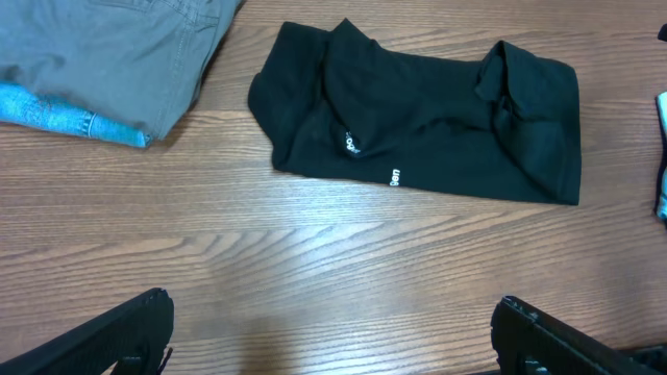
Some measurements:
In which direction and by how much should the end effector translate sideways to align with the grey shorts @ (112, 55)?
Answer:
9.2 inches to the left
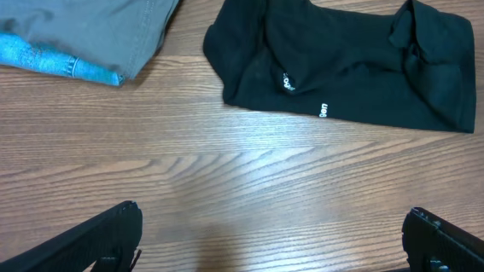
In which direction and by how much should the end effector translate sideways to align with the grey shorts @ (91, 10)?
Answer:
9.2 inches to the left
